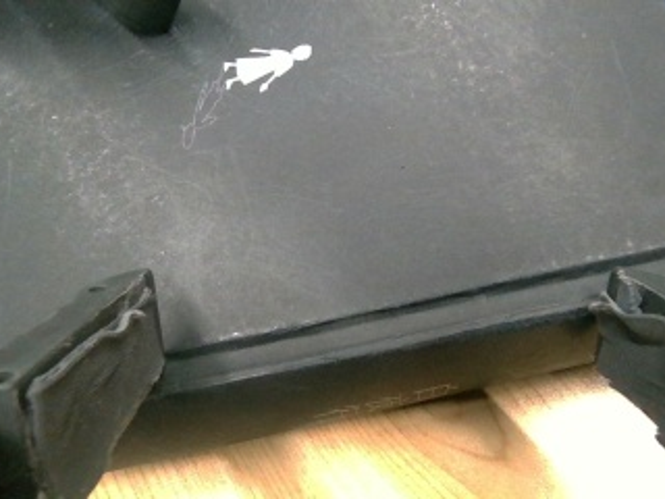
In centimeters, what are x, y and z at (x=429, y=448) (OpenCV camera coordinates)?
(2.5, 5.1, 11.5)

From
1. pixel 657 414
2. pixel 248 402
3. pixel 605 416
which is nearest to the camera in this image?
pixel 657 414

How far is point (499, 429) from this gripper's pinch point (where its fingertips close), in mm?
52

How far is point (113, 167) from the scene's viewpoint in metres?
0.100

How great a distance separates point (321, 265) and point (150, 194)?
40mm

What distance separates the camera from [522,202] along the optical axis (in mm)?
92

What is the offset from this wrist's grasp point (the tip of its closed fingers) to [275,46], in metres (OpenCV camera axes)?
(-0.026, -0.059, 0.005)

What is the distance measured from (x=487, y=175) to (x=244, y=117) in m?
0.056

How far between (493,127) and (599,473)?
0.285 ft

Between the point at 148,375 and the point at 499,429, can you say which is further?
the point at 499,429

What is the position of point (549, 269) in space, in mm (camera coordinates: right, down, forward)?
(42, 4, 86)

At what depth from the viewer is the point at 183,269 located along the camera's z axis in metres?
0.091

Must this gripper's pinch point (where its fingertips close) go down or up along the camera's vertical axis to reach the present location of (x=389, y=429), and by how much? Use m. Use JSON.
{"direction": "down", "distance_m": 0.041}

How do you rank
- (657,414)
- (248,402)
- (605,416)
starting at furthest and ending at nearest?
(605,416) > (248,402) > (657,414)

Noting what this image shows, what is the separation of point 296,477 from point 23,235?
0.085 m

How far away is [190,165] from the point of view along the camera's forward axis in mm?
99

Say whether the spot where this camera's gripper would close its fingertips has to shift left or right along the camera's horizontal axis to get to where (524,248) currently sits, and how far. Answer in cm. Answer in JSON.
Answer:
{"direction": "right", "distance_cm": 2.7}

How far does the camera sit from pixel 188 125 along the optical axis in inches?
4.06

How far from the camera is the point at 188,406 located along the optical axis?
0.086 meters

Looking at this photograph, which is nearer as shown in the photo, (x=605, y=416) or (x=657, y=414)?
(x=657, y=414)

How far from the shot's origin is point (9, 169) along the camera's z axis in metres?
0.102

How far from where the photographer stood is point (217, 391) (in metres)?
0.083

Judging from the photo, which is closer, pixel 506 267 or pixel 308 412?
pixel 506 267

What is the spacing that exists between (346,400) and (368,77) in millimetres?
77

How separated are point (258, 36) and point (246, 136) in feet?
0.120

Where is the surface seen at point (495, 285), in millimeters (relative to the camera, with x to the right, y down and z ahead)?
(31, 7, 86)

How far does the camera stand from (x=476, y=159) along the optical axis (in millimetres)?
97
